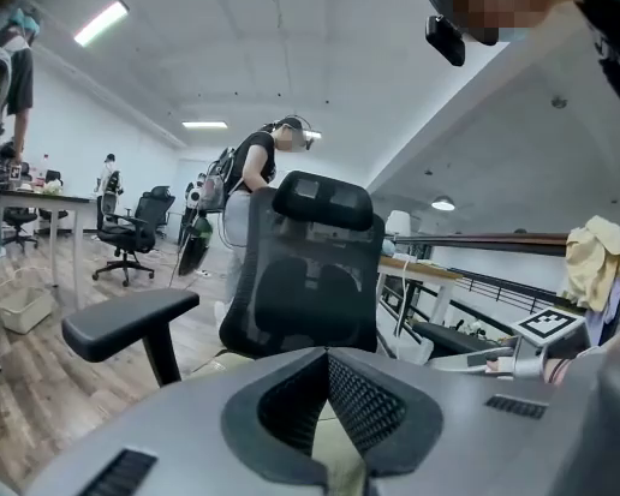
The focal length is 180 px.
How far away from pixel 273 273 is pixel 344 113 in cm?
424.9

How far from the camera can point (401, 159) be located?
7.184 feet

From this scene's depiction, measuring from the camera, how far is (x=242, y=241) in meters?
0.962

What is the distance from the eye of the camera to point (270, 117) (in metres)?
3.995

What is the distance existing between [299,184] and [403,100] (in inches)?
140.59

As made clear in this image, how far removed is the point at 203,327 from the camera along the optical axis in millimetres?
1174

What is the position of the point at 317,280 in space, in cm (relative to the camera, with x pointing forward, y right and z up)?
(55.8, 2.4, -10.1)

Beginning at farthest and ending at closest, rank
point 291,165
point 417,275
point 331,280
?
point 291,165
point 417,275
point 331,280

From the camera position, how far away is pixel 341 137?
4.190 m

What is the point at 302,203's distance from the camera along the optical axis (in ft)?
2.006

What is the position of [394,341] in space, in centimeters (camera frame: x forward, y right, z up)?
(125.6, 67.5, -75.9)

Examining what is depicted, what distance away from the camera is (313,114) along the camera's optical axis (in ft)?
12.153

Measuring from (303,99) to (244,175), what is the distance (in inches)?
144.27

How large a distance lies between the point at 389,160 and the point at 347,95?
70.59 inches

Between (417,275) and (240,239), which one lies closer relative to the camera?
(417,275)

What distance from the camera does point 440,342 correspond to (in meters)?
0.298

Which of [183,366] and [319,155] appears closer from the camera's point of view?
[183,366]

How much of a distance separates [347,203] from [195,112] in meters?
5.806

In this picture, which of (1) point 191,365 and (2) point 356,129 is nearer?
(1) point 191,365

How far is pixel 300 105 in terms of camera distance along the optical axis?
137.23 inches

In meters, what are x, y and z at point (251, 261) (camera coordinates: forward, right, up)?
(0.541, -0.177, -0.039)

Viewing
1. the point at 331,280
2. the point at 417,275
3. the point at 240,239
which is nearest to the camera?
the point at 331,280

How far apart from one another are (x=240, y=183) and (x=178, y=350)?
3.421ft
